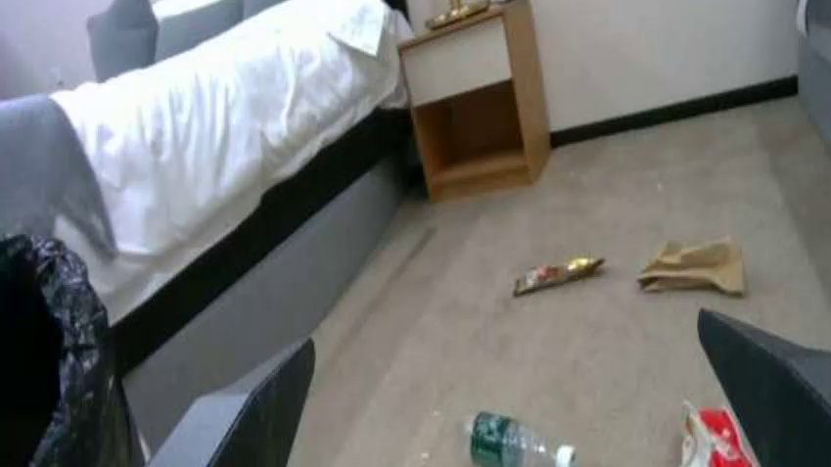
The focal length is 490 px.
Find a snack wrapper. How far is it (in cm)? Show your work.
Pixel: (582, 267)
Opposite edges: (515, 285), (604, 260)
Span in pixels = √((604 - 515)² + (285 - 260)²) = 92 px
Physical span ≈ 19.7 cm
Distance = focal length · physical span / span in pixels = 490 · 19.7 / 92 = 104.9 cm
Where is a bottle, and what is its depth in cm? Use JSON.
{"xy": [507, 446], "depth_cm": 66.3}
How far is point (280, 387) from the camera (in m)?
0.107
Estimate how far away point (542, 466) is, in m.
0.678
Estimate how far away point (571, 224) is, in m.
1.284
